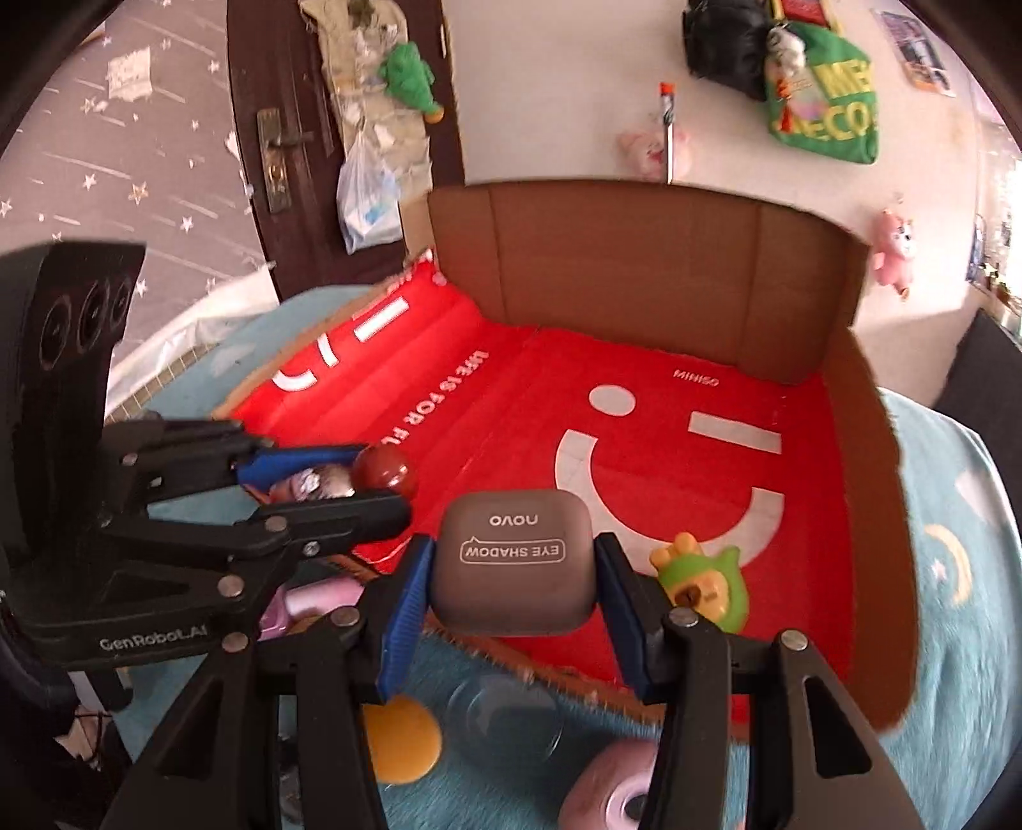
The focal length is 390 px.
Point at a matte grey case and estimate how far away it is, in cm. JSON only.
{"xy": [513, 565], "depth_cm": 10.5}
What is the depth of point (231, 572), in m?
0.077
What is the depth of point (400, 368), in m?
0.292
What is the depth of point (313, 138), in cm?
61.7
